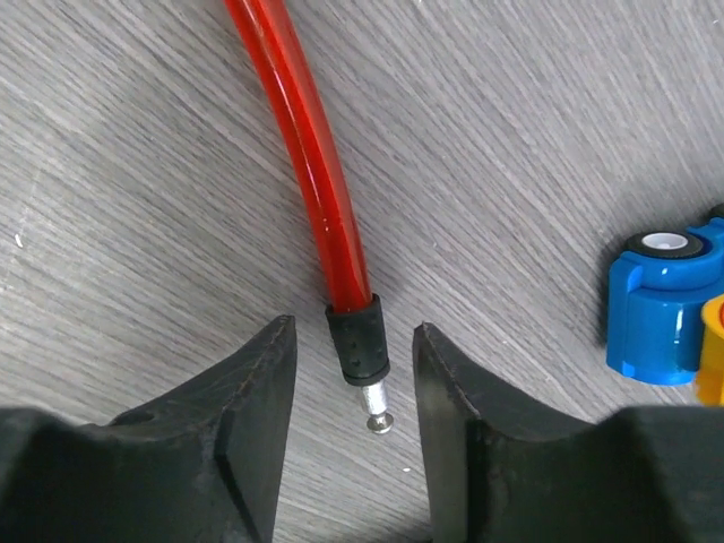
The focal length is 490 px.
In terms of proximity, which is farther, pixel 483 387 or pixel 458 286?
pixel 458 286

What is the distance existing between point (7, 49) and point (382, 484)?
0.597 ft

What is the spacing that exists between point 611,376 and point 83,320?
0.705 ft

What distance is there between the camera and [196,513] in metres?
0.061

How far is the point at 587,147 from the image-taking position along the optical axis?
0.175 metres

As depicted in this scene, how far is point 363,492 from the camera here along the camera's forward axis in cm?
19.2

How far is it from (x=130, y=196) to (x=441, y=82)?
0.094 metres

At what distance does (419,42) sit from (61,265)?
11.5cm

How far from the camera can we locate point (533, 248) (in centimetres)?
18.1

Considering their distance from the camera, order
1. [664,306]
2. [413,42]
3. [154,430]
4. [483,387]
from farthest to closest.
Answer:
[664,306]
[413,42]
[483,387]
[154,430]

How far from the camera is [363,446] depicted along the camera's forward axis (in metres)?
0.183

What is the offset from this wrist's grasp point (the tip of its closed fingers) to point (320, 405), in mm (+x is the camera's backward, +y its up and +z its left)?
(-21, -29, 12)

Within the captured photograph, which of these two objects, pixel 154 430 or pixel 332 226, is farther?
pixel 332 226

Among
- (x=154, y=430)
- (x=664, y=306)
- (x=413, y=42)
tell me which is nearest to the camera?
(x=154, y=430)

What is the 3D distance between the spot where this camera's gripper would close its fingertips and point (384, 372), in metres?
0.019

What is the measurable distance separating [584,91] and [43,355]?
186 mm

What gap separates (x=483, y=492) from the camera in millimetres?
61

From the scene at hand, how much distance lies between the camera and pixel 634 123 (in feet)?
0.588

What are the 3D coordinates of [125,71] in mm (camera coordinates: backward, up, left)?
(-117, 48, 57)

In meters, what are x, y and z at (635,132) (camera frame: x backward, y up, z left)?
(-0.181, 0.052, -0.102)

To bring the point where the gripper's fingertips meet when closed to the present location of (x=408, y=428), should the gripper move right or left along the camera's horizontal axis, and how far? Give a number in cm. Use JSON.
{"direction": "right", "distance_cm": 2.1}

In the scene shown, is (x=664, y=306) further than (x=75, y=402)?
Yes

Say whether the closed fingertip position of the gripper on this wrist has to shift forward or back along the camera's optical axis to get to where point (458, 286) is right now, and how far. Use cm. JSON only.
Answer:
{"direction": "forward", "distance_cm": 2.5}

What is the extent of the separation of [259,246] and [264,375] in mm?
55

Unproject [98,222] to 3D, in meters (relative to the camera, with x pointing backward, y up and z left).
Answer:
(-0.125, 0.013, 0.068)

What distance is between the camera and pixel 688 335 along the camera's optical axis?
176 mm

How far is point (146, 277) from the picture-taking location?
13.4 centimetres
